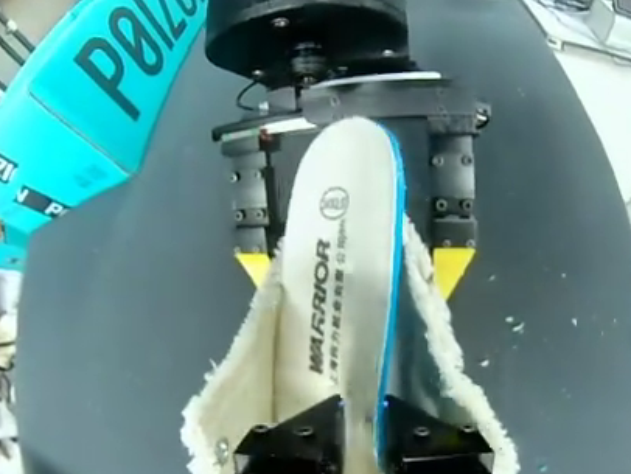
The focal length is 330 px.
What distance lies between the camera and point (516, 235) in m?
0.17

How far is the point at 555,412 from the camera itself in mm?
125

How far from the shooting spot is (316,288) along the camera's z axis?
12.5 centimetres

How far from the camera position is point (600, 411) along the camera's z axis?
0.376 feet

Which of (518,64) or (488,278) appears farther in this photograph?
(518,64)

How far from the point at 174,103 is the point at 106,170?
0.337ft

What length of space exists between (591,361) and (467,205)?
4.79 inches

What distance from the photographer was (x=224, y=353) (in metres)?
0.20

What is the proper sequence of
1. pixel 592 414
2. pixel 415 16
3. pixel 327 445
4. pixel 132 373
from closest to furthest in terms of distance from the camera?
pixel 327 445 < pixel 592 414 < pixel 132 373 < pixel 415 16

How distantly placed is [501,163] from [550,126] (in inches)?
2.48

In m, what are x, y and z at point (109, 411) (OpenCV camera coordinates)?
(-0.180, 0.134, 0.208)

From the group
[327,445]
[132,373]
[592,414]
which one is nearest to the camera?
[327,445]

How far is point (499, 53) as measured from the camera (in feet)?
0.75

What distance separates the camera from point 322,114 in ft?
0.47

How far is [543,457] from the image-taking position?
0.384ft

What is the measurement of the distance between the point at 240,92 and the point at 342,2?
22.2 centimetres

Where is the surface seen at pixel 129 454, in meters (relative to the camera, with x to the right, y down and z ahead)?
(-0.158, 0.162, 0.189)

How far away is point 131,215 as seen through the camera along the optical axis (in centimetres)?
27.0

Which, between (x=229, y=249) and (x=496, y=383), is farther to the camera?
(x=229, y=249)

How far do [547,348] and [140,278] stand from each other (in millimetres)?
290

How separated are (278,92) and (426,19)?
227mm

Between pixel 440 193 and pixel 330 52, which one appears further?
pixel 440 193

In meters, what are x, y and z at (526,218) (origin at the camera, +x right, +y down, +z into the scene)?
(0.127, -0.015, 0.172)
